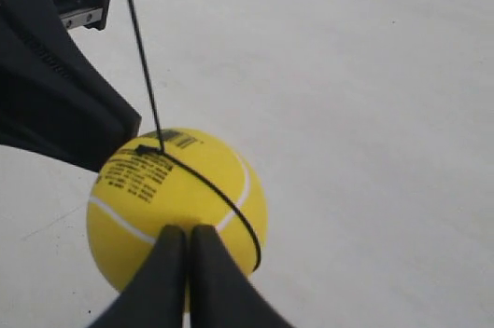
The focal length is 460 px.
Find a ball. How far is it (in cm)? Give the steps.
Pixel: (176, 185)
Edge pixels: (87, 217), (264, 195)
Span in the image = sqrt((264 - 87)**2 + (217 - 195)**2) = 178 px
Real span ~ 4.9 cm
Depth = focal length * real span / span in the image = 460 * 4.9 / 178 = 12.7 cm
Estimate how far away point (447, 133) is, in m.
0.346
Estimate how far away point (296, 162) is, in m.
0.336
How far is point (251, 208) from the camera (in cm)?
12.3
